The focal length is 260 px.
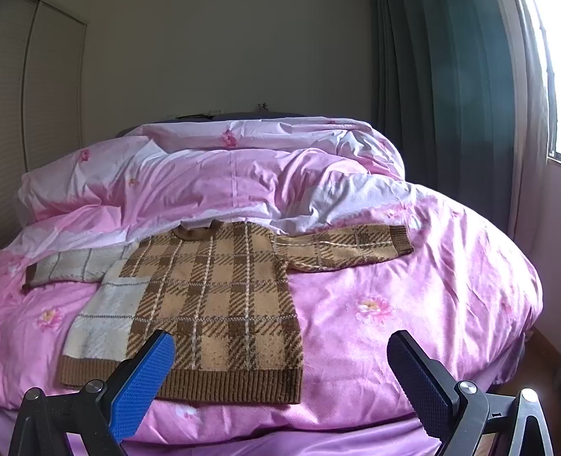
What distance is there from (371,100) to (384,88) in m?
0.387

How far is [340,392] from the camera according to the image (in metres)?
0.285

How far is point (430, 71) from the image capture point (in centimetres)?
142.2

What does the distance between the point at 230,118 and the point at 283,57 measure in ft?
2.789

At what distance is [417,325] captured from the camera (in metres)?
0.365

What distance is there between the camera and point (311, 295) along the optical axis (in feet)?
1.454

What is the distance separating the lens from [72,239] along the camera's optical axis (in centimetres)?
56.9

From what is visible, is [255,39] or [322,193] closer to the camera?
[322,193]

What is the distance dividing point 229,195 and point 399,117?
75.88 inches

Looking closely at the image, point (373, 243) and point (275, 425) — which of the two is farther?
point (373, 243)

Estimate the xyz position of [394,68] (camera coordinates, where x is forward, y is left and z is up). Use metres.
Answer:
(1.817, -0.991, 1.447)

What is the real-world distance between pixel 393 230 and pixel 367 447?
0.466m

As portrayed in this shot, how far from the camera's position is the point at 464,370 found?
304mm

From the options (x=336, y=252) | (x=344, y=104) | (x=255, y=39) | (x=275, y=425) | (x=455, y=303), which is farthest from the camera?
(x=344, y=104)

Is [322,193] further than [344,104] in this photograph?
No

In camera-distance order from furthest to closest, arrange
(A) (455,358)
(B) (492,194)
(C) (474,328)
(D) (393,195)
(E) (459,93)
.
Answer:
(E) (459,93) > (B) (492,194) > (D) (393,195) > (C) (474,328) > (A) (455,358)

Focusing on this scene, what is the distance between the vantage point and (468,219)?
0.575 metres

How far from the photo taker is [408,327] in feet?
1.189

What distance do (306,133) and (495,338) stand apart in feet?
2.664

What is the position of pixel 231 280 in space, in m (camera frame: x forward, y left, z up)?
(0.465, 0.091, -0.096)

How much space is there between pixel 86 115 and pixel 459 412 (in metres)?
2.973

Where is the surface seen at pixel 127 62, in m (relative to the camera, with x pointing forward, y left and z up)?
(1.802, 1.464, 1.659)

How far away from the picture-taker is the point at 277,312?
382 mm
